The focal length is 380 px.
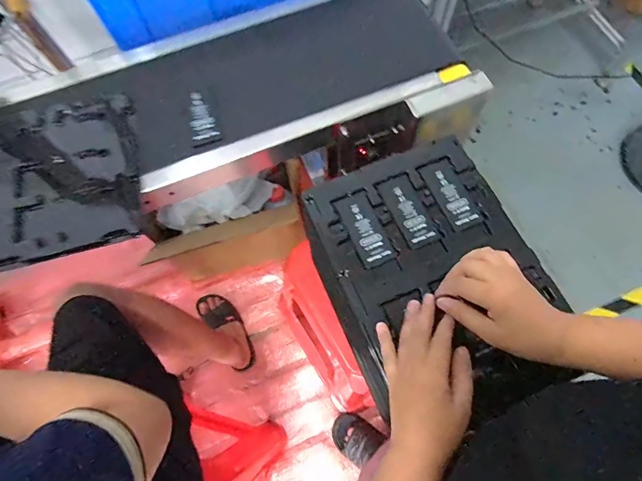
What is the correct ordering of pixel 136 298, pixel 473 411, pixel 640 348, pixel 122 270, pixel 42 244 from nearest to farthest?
pixel 640 348 < pixel 473 411 < pixel 42 244 < pixel 136 298 < pixel 122 270

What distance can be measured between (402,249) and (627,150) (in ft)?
4.313

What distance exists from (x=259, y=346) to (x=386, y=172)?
0.797 metres

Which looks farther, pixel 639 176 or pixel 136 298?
pixel 639 176

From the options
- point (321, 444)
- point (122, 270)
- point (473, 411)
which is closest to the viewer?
point (473, 411)

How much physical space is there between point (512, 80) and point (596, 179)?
458mm

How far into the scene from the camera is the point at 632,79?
4.585ft

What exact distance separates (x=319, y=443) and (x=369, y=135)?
34.76 inches

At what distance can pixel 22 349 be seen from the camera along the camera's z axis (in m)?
1.124

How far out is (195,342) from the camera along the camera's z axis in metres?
0.942

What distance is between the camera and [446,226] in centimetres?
48.7

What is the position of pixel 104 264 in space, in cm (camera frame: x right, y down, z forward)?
(-74.0, 8.1, 130.8)

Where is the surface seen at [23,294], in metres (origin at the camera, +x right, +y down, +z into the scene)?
(-0.924, 0.168, 1.190)

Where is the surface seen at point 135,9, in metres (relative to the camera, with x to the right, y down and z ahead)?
(-0.320, -0.398, 0.659)

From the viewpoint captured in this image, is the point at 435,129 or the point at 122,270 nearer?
the point at 122,270

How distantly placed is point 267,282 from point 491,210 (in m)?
0.842

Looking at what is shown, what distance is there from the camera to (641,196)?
4.225 ft

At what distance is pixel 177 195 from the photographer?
526 millimetres

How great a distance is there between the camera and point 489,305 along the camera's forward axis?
375 millimetres

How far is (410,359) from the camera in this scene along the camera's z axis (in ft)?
1.287

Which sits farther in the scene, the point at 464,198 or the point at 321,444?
the point at 321,444

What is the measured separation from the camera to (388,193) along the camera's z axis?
1.647ft

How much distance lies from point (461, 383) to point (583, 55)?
5.102 feet
